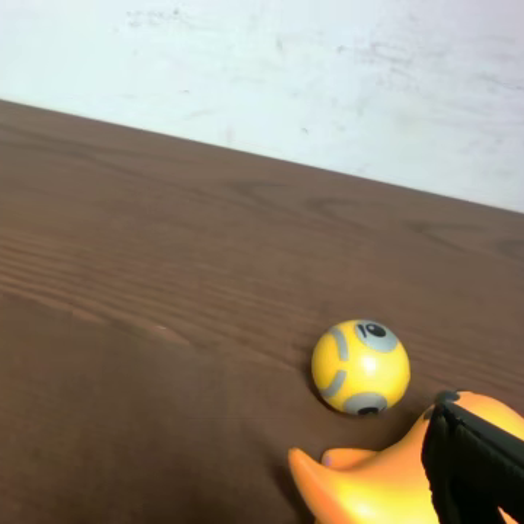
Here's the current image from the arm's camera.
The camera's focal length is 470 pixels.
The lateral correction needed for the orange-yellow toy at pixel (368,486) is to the right.
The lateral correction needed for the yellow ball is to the right.
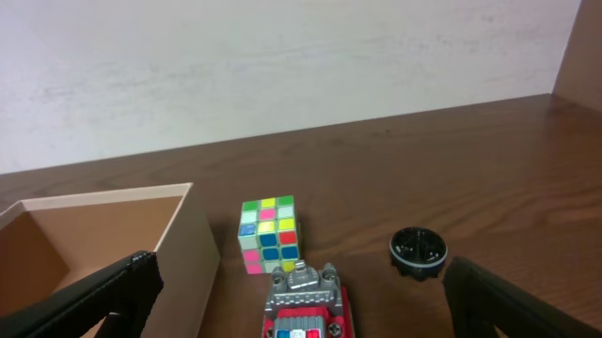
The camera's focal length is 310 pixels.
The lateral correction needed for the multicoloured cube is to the left.
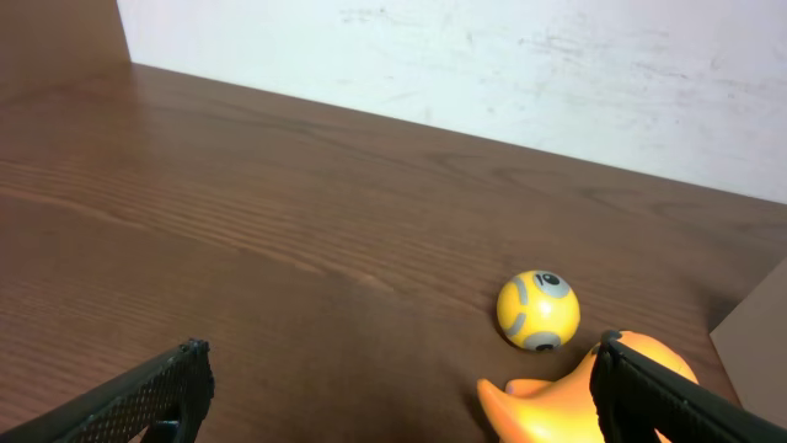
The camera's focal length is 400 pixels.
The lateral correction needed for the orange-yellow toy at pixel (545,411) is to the right.
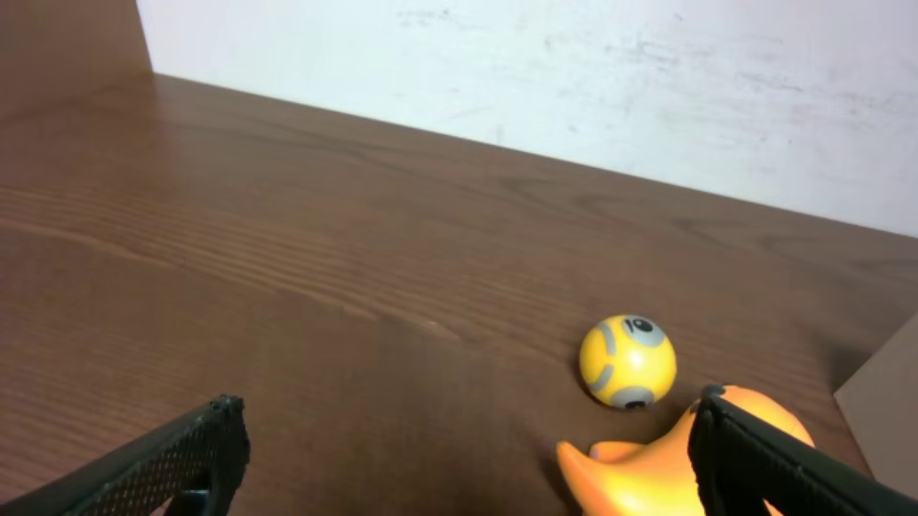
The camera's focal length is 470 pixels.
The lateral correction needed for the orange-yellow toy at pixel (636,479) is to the right.
